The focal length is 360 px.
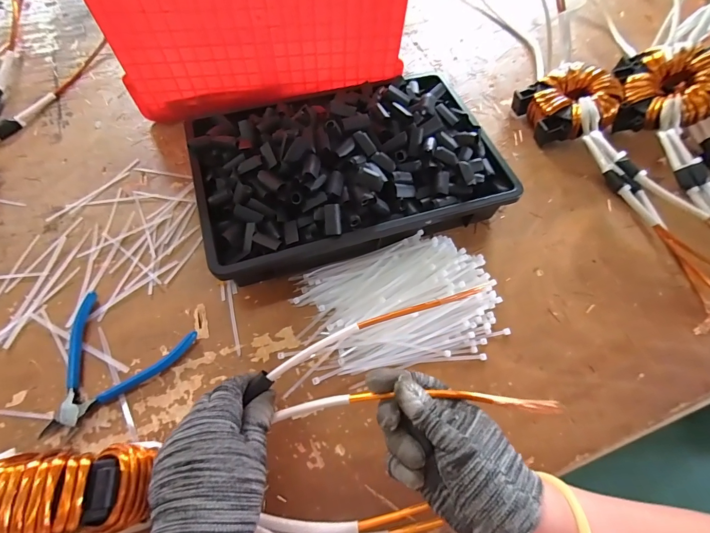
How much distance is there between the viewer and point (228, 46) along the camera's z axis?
460 millimetres

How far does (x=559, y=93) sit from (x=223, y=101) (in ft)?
1.628

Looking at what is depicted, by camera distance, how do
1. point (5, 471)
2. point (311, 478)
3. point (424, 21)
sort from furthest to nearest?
point (424, 21) > point (311, 478) > point (5, 471)

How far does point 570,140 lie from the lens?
539 millimetres

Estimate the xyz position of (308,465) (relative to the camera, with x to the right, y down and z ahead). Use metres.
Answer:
(-0.044, 0.188, 0.341)

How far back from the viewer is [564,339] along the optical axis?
0.408 meters

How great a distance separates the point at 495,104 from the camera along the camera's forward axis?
594 millimetres

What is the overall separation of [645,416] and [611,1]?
0.838 m

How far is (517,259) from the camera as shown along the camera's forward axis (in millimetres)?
453

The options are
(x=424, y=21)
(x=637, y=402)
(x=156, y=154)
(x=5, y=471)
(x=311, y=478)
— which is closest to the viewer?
(x=5, y=471)

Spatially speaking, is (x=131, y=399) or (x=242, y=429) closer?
(x=242, y=429)

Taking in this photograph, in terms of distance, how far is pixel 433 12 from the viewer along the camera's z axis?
2.373ft

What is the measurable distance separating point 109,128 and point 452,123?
1.634 ft

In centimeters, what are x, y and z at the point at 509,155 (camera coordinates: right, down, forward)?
(23.1, -16.7, 53.9)

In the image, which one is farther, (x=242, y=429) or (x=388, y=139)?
(x=388, y=139)

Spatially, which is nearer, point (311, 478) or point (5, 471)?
point (5, 471)

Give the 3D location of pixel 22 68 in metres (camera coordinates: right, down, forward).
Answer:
(-0.548, -0.325, 0.593)

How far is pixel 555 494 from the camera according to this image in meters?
0.238

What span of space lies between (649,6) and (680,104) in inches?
16.75

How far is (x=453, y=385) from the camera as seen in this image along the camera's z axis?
1.245 feet

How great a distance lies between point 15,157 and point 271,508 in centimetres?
57.5

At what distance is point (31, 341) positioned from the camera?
38.4 centimetres

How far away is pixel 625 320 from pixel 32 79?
0.926 meters
